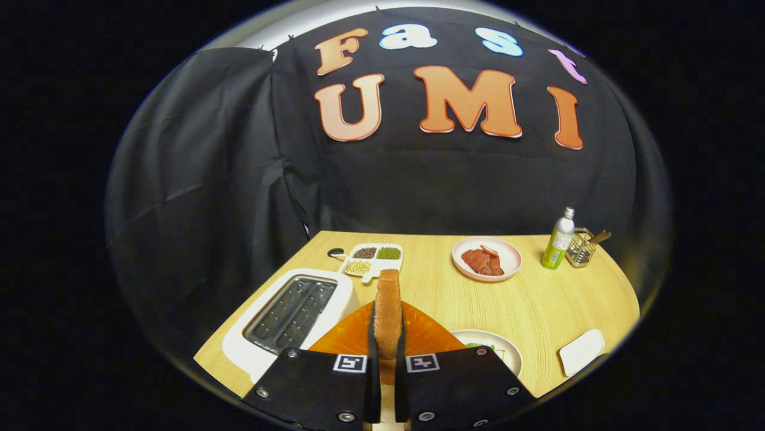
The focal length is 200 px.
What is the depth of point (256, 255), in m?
0.75
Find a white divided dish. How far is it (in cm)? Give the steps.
Pixel: (378, 264)
Edges: (342, 263), (401, 263)
Span in the image = 401 - 342 = 59 px
True span: about 16.7 cm
Distance = focal length * true span / span in the image = 200 * 16.7 / 59 = 56.6 cm
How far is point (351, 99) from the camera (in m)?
0.64
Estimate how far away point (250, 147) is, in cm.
63.4
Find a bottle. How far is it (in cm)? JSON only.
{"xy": [551, 258], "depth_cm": 40.3}
